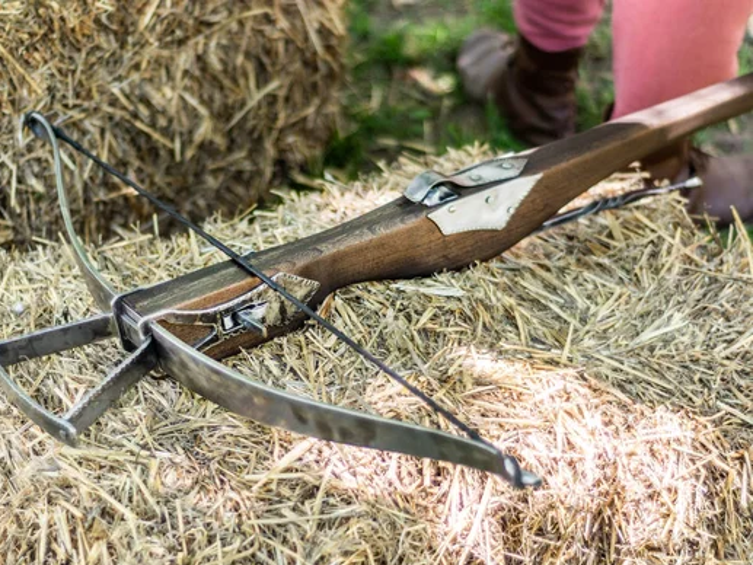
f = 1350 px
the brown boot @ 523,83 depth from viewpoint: 188.0 cm
